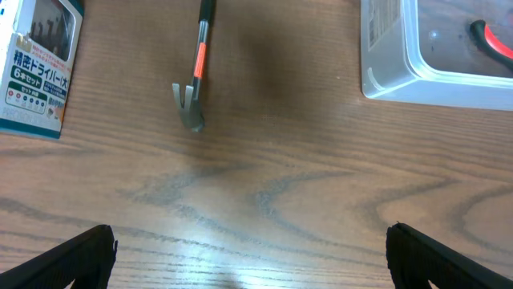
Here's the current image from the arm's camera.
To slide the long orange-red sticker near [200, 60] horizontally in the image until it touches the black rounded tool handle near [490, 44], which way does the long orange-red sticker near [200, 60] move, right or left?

Right

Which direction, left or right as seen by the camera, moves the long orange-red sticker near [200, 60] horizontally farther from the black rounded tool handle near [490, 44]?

Left

